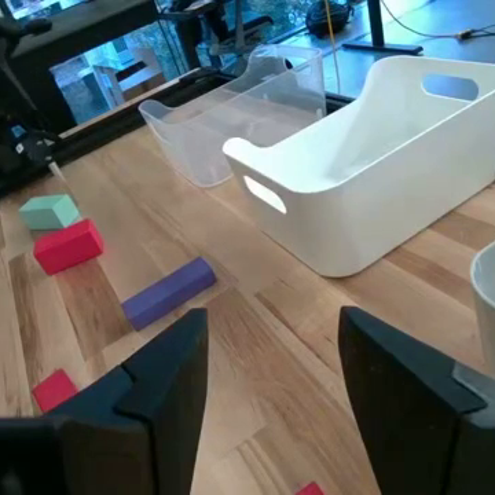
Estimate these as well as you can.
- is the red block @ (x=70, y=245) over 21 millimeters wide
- yep
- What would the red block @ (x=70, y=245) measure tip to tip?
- 63 millimeters
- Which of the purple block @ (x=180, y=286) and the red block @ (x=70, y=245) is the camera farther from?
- the red block
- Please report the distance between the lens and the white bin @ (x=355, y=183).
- 272 millimeters
